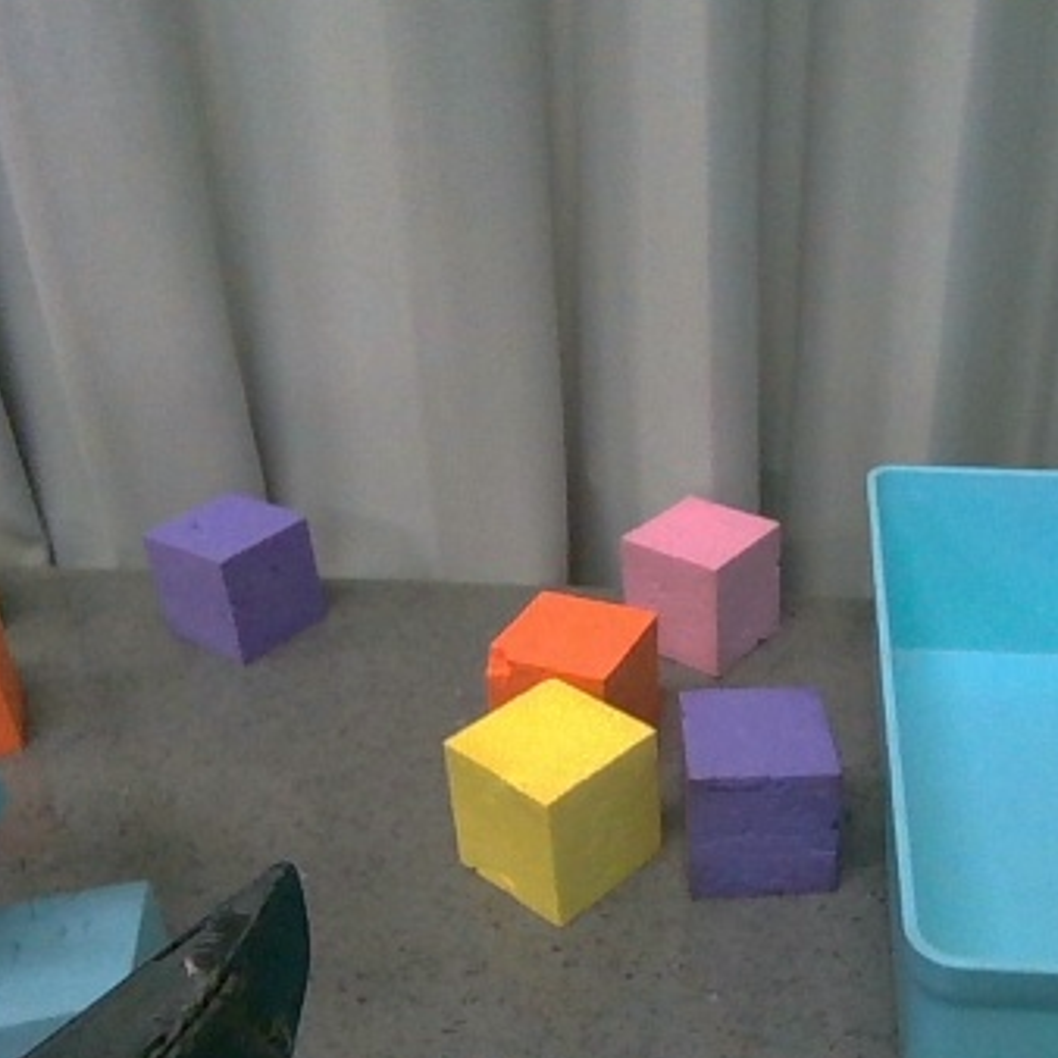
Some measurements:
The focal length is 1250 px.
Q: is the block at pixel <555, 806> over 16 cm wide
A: no
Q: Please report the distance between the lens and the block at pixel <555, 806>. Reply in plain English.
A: The distance from the camera to the block at pixel <555, 806> is 0.453 m.
